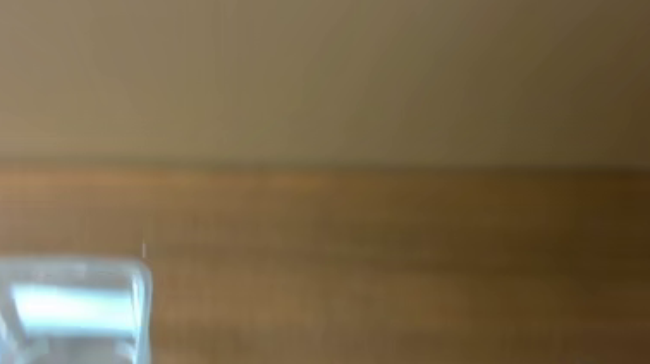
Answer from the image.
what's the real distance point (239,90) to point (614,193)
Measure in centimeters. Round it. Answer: 43 cm
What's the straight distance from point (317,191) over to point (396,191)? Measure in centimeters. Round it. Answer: Close to 8 cm.
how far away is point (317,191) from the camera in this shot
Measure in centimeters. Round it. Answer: Roughly 59 cm from the viewpoint.
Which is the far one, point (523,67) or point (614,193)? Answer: It would be point (614,193).
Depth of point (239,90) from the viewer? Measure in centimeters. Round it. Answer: I'd say 52 cm.
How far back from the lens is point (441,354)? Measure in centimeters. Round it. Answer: Its depth is about 48 cm.
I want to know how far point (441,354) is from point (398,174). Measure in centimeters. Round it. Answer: Approximately 21 cm.
